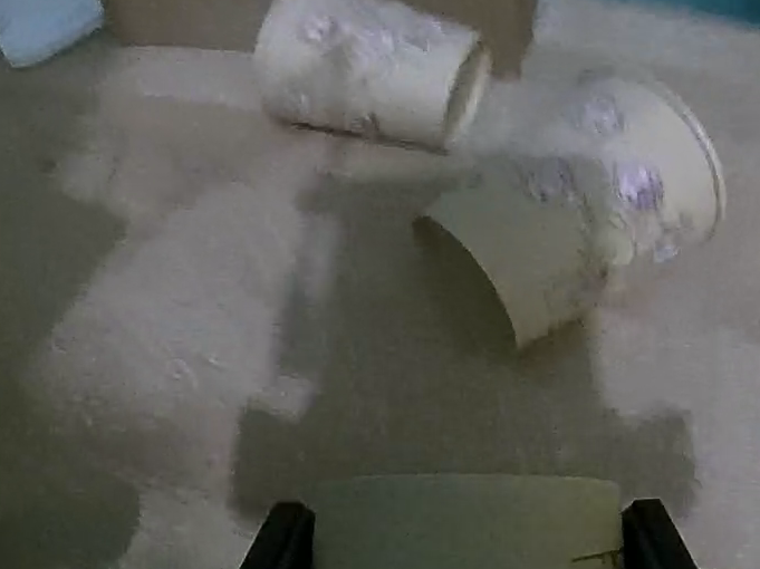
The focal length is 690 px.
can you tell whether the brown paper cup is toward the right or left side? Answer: right
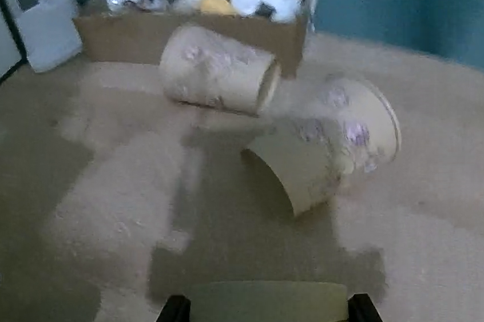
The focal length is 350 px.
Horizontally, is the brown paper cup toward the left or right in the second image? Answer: right
